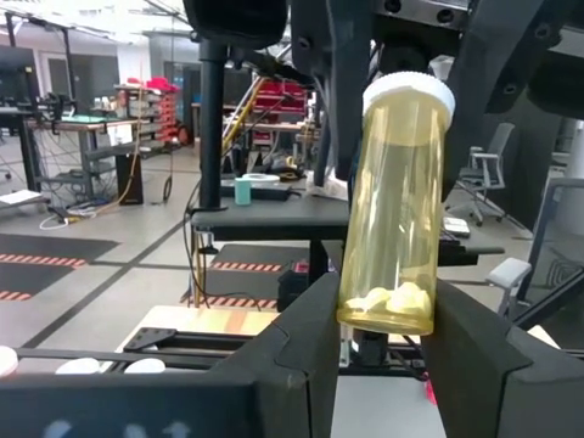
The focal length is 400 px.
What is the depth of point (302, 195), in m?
1.07
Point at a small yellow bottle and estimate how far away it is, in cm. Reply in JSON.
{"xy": [391, 260], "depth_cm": 8.8}
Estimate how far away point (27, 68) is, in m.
3.37
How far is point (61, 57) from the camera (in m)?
3.78
